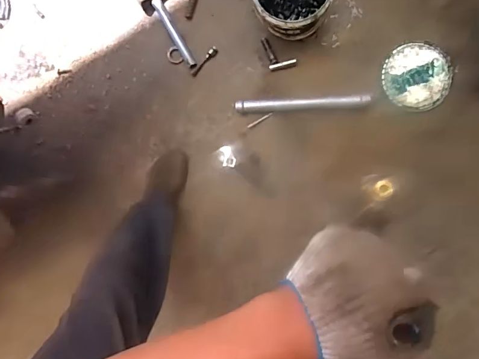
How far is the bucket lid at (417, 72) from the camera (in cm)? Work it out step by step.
Edge pixels: (380, 76), (453, 76)
Actual size ≈ 20.1 cm
Size in the image = 453 − 380 = 73 px
Focal length ≈ 380 px
Distance from the camera = focal length × actual size ÷ size in the image = 380 × 20.1 ÷ 73 = 104.6 cm
